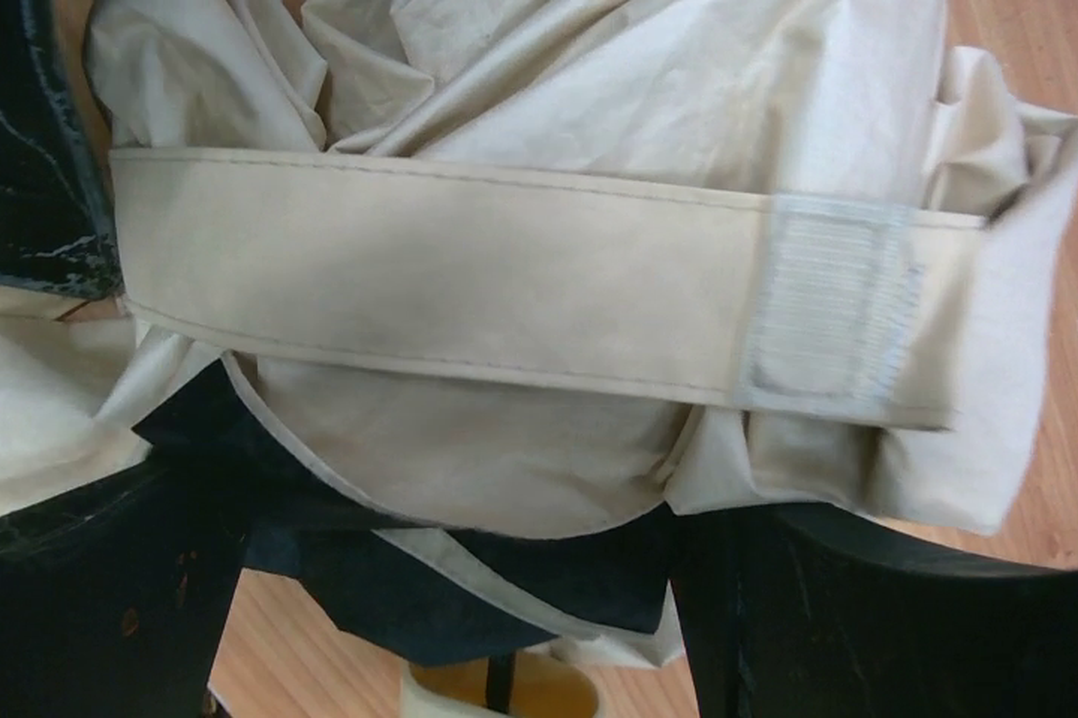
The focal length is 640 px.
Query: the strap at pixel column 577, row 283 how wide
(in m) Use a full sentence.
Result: A gripper closing on the strap at pixel column 577, row 283 needs an opening of about 0.028 meters.
